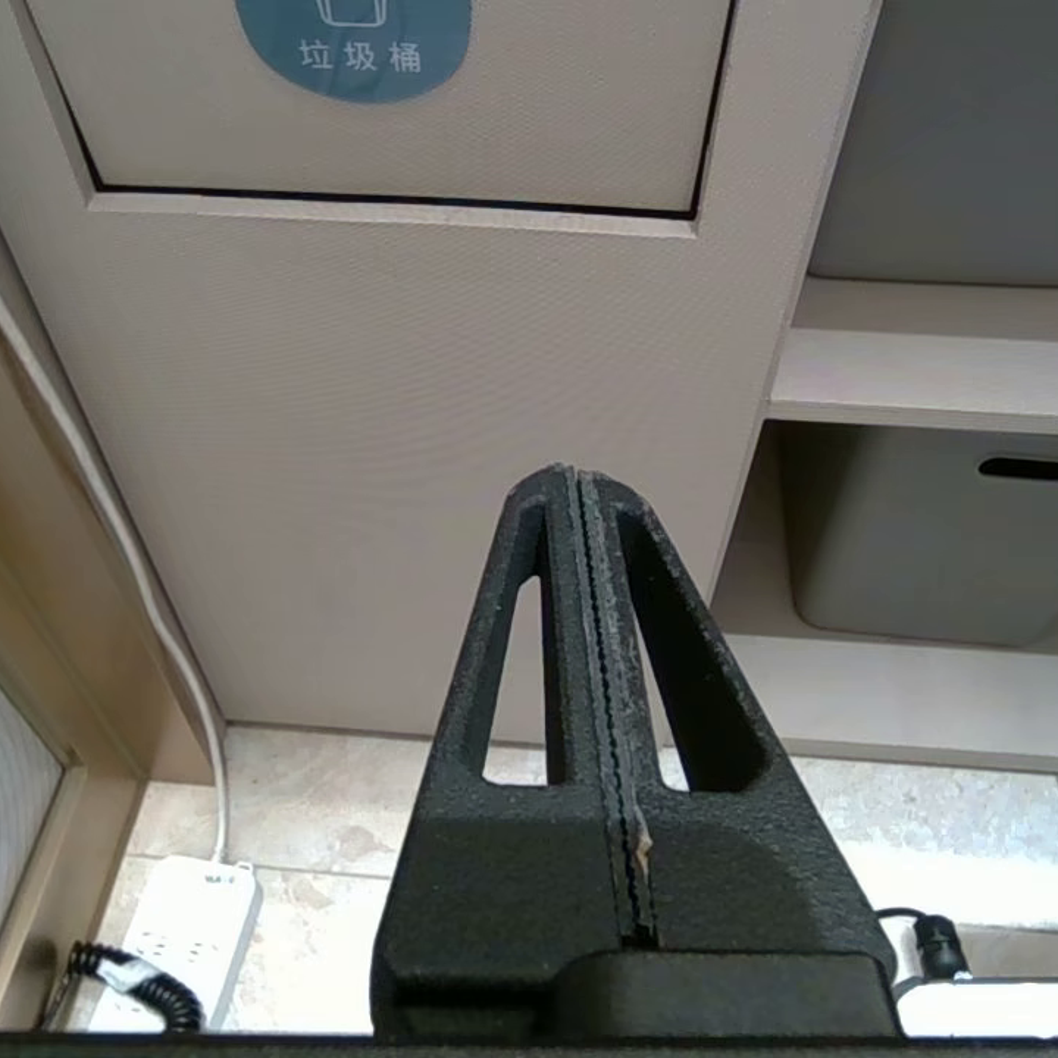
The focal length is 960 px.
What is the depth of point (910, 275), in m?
0.623
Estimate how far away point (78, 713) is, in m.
0.782
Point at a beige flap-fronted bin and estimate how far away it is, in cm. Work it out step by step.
Pixel: (559, 122)
Opposite edges: (69, 106), (710, 106)
Size in the image = 710 − 69 = 641 px
Physical size ≈ 30.3 cm
Depth = focal length × physical size / size in the image = 960 × 30.3 / 641 = 45.4 cm
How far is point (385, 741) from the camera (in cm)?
92.7
